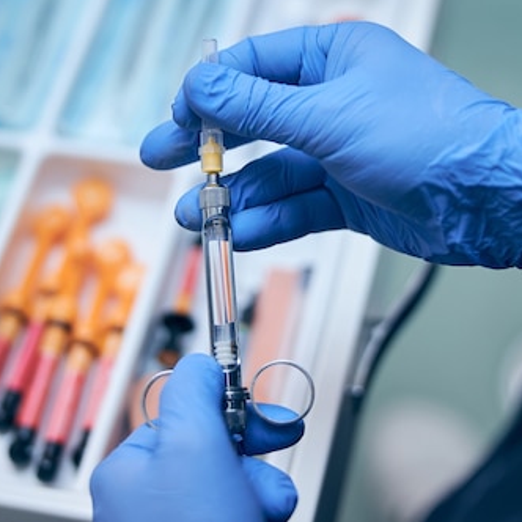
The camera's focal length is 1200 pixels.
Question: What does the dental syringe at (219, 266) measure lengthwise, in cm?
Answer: 18.2

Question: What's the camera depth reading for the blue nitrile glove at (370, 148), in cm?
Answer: 53.5

